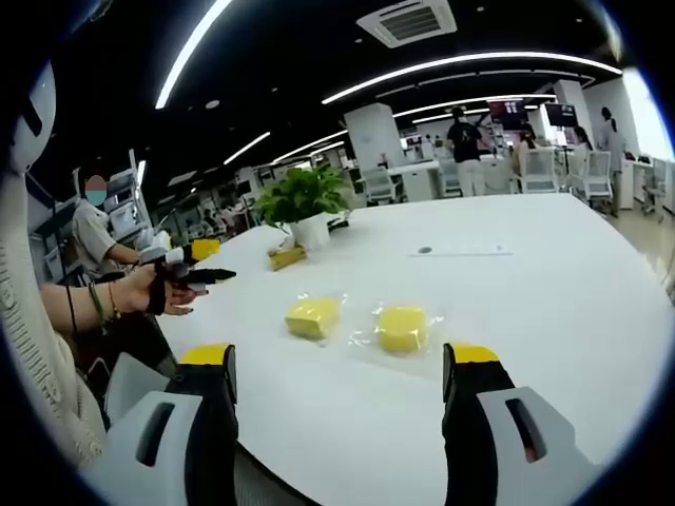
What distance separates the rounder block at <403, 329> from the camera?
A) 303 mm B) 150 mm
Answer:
A) 303 mm
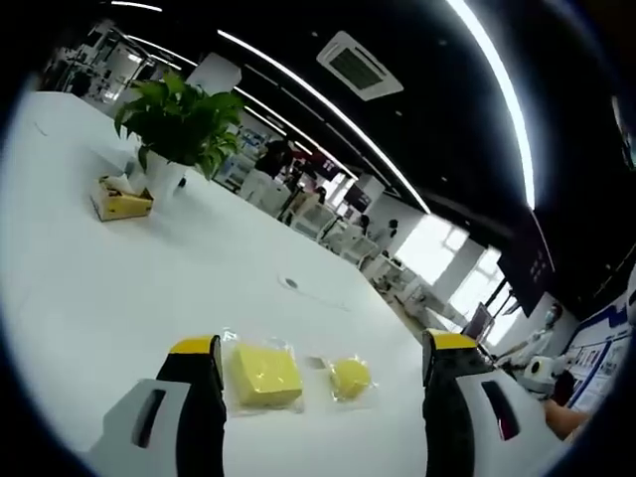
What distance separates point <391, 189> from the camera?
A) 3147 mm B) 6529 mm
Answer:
B) 6529 mm
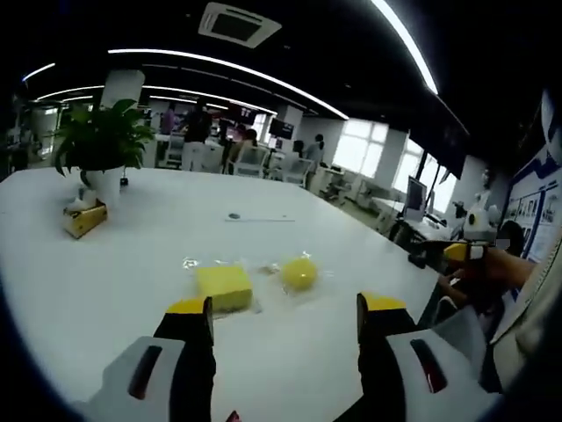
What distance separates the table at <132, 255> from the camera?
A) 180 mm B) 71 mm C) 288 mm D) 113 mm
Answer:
C) 288 mm
